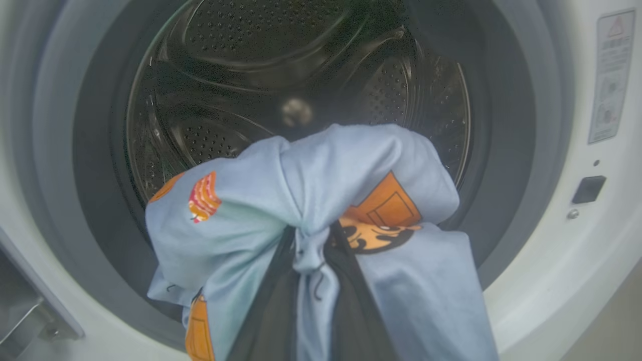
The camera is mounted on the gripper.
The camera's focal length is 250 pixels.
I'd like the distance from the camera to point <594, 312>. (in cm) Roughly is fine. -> about 22 centimeters
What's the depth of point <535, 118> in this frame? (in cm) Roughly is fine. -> about 13 centimeters
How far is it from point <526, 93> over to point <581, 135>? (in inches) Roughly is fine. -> about 2 inches
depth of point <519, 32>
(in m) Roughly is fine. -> about 0.11 meters
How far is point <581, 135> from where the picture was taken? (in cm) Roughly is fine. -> about 15 centimeters
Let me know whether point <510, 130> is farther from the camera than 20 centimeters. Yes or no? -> no
